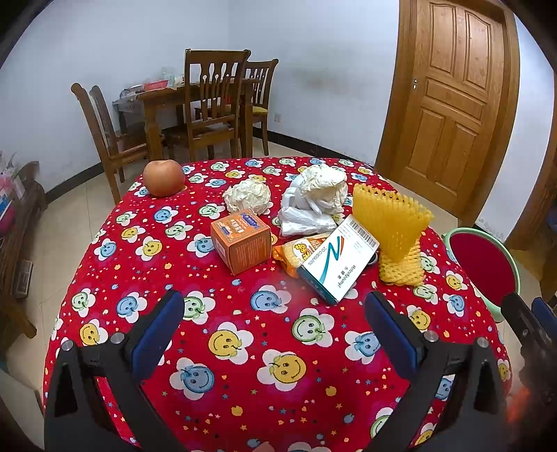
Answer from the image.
Measured point to point, the apple near (164, 177) and the red smiley tablecloth near (244, 348) are 0.291 meters apart.
Between the orange box near (240, 241) and the table near (167, 97), the distance is 1.122 meters.
Seen from the camera, the white plastic bag near (313, 201) lies further off than the white capsule box near (338, 257) by about 0.060 meters.
Of the crumpled paper ball near (248, 196) and the red smiley tablecloth near (244, 348), the one with the larger depth is the crumpled paper ball.
